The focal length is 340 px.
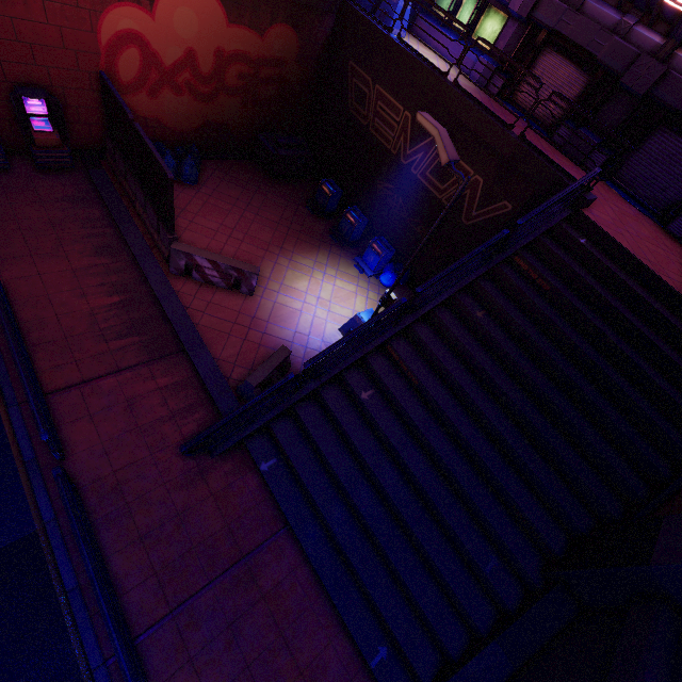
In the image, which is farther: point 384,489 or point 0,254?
point 0,254

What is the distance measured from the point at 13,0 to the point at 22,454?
35.7 feet

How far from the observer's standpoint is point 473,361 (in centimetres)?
827

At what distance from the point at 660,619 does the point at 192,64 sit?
701 inches

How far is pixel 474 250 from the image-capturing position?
24.8 feet

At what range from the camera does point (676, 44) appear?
9914 mm

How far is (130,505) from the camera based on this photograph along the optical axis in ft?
22.0

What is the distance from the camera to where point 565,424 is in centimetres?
769

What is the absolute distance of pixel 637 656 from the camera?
4684mm

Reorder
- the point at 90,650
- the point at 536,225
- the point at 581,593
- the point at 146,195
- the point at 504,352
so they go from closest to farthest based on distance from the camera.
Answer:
the point at 90,650, the point at 581,593, the point at 504,352, the point at 536,225, the point at 146,195

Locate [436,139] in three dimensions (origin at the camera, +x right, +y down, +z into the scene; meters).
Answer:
(2.03, -4.30, 7.25)

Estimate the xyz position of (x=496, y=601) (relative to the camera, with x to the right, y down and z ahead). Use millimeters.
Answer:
(3106, 5220, 6832)

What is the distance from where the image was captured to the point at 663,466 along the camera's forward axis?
724 cm

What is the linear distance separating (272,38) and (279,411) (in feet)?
43.8

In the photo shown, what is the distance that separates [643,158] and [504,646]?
1483 cm

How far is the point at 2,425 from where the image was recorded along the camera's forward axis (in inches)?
269

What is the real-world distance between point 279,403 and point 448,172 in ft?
31.3

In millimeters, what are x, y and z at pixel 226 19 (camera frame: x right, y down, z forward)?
(-3732, -10467, 11109)

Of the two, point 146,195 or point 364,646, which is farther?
point 146,195

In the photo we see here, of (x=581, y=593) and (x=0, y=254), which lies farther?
(x=0, y=254)

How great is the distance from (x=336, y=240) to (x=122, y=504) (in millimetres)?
11153

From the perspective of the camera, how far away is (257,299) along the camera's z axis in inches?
423

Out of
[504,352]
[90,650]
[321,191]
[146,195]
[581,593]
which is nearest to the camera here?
[90,650]
